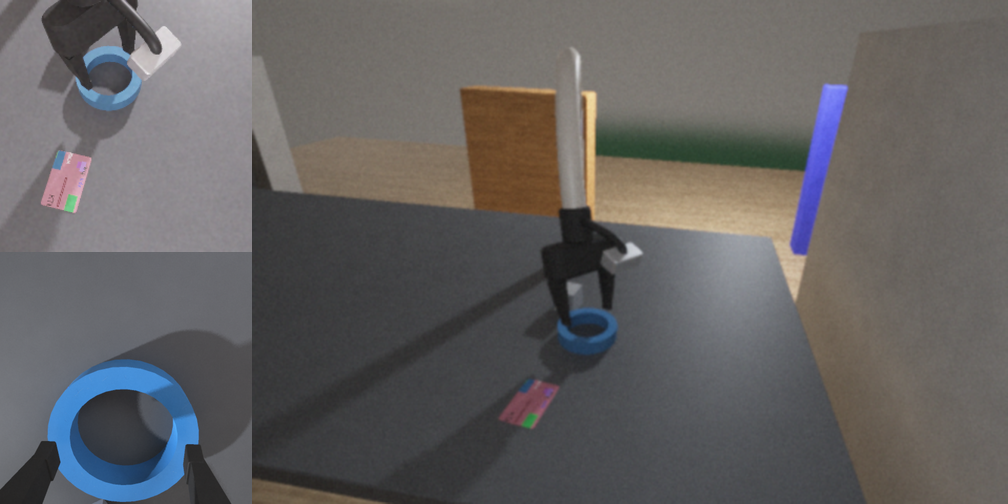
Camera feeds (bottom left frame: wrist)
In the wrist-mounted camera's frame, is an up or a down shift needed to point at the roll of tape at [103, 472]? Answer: Down
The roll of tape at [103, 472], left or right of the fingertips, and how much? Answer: Left 0.7 inches
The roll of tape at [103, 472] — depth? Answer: About 7.7 inches
